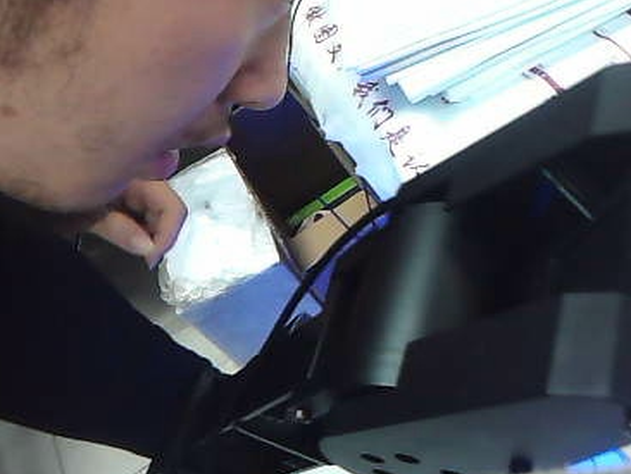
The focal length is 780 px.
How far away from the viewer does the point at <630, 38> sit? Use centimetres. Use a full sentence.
In this image, the depth of the point at <630, 38> is roughly 60.1 cm.
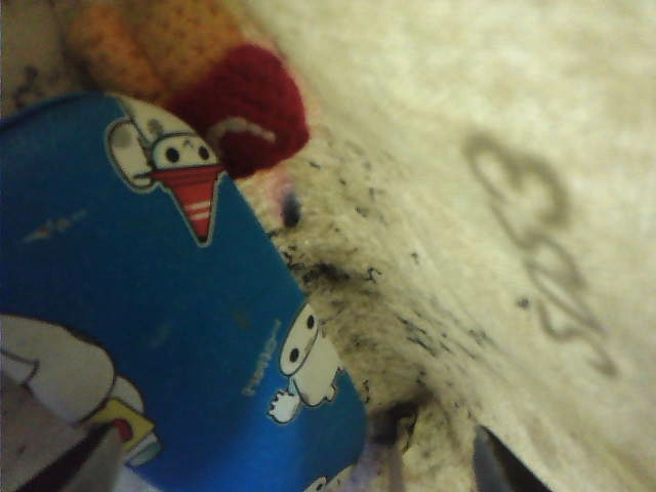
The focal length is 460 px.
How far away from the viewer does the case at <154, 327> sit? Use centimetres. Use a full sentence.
In this image, the depth of the case at <154, 327> is roughly 9.6 cm.
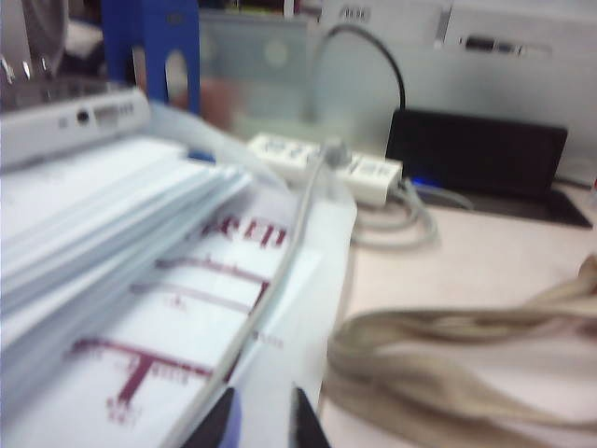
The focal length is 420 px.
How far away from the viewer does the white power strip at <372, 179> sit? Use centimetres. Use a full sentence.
In this image, the depth of the white power strip at <372, 179> is roughly 47.0 cm.
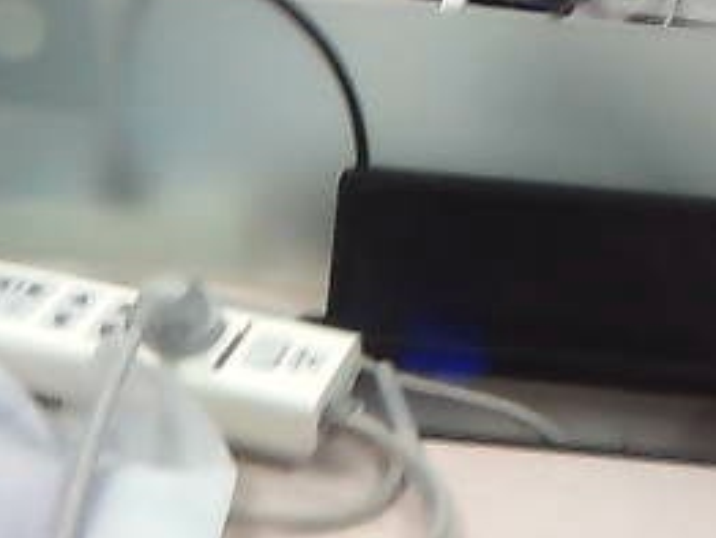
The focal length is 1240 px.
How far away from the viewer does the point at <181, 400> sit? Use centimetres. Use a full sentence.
In this image, the depth of the point at <181, 400> is roughly 49.9 cm.
